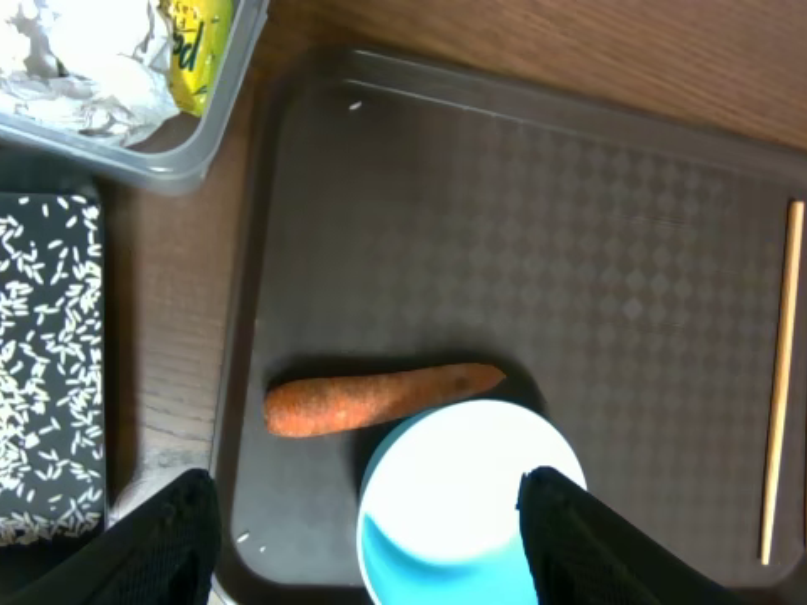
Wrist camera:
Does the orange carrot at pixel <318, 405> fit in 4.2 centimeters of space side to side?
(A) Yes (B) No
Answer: A
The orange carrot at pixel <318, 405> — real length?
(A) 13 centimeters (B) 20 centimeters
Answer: A
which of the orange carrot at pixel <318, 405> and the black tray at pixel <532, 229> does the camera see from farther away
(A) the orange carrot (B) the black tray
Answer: B
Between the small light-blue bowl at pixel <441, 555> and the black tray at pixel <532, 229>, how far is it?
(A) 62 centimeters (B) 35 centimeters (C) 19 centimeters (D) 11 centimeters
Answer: C
